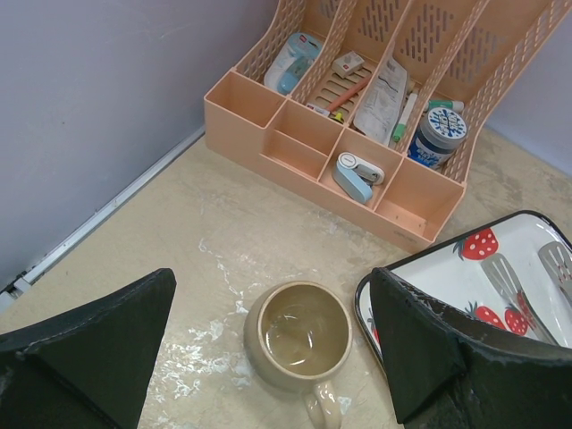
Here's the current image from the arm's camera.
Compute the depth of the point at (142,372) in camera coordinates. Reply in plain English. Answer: From the viewpoint of this photo, the point at (142,372) is 0.115 metres away.
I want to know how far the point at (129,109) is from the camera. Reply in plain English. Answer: The point at (129,109) is at a depth of 0.415 metres.
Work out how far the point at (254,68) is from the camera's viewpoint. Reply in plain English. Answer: The distance from the camera to the point at (254,68) is 0.504 metres.
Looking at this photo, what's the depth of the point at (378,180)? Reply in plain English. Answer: From where the picture was taken, the point at (378,180) is about 0.456 metres away.
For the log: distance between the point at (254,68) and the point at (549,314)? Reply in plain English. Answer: Straight-line distance, the point at (254,68) to the point at (549,314): 0.524 metres.
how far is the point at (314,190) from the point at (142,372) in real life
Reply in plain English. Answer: The point at (314,190) lies at a distance from the point at (142,372) of about 0.353 metres.
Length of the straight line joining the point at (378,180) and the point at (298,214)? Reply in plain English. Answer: The point at (298,214) lies at a distance from the point at (378,180) of about 0.114 metres.
